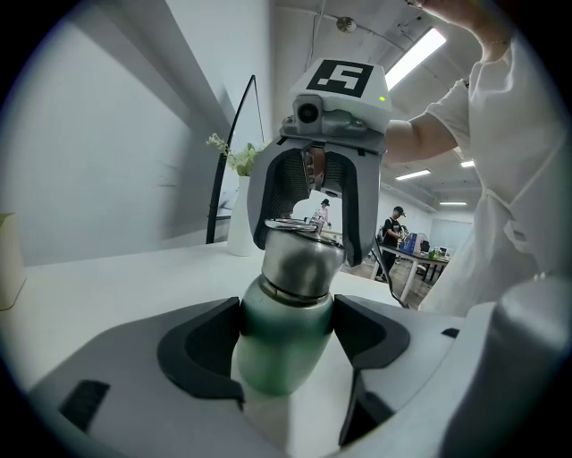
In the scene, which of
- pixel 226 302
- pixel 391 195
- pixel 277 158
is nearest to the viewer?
pixel 226 302

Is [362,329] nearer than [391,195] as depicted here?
Yes

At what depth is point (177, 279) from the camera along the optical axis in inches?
8.20

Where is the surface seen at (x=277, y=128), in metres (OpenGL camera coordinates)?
(-0.230, 2.909, -3.326)

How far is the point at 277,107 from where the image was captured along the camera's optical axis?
248.7 centimetres

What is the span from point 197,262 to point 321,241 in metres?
0.328

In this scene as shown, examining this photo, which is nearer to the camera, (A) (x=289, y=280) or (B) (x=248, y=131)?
(A) (x=289, y=280)

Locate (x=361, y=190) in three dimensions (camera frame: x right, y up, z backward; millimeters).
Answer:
(57, 30, -91)

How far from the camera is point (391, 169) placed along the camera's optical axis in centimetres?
397.8

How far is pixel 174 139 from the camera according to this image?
0.529 m

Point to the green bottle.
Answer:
[281, 363]

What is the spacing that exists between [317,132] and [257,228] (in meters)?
0.104

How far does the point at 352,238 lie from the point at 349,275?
39.2 cm

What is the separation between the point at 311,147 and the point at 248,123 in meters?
0.980

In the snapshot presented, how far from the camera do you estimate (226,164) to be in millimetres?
597

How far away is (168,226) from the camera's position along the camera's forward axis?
0.665 metres

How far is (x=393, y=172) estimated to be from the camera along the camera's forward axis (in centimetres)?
396.5

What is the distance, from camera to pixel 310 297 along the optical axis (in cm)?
8.5
